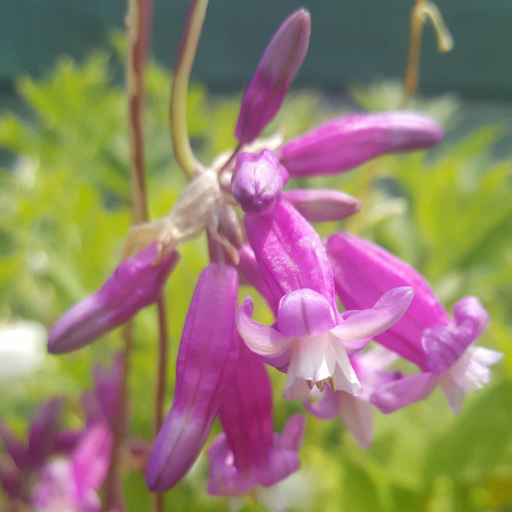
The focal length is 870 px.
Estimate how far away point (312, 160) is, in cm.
10.5
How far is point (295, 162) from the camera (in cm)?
10.5
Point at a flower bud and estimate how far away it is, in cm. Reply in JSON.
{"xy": [357, 141], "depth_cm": 10.5}
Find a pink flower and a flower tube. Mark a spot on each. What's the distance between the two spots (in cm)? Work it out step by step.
Pink flower: pixel (414, 326), depth ~ 9.9 cm
Flower tube: pixel (198, 376), depth ~ 9.3 cm
Difference in the image plane ~ 2.5 cm
Depth difference = 9.9 - 9.3 = 0.6 cm
Straight-line distance = sqrt(difference in the image plane**2 + depth difference**2) = sqrt(2.5**2 + 0.6**2) = 2.6 cm
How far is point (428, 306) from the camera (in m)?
0.099
